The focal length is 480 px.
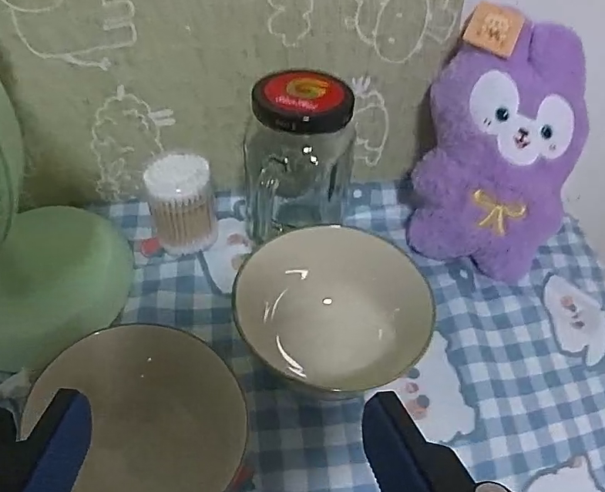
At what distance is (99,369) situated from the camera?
25.7 centimetres

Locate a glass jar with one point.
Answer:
(298, 154)

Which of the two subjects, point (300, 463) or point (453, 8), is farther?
point (453, 8)

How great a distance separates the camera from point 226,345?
33.9cm

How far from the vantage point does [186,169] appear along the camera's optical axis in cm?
36.2

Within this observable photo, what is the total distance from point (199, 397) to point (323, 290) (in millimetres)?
117

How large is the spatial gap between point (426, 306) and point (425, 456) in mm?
210

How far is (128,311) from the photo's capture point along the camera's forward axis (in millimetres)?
350

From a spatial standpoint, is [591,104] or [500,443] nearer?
[500,443]

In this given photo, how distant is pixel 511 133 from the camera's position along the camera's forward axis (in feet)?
1.09

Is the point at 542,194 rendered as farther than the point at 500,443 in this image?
Yes

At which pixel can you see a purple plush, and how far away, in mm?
(499, 163), 339 mm

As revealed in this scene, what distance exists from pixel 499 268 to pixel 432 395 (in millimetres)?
132

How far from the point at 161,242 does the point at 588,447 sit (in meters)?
0.39

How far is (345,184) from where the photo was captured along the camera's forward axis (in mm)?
365

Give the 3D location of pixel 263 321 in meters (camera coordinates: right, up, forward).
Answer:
(-0.025, -0.048, 0.301)

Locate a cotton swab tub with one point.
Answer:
(179, 202)

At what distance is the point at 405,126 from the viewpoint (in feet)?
1.40

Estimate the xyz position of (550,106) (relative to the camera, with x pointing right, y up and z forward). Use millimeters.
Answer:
(197, 110, 325)

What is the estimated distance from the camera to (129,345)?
0.26 m
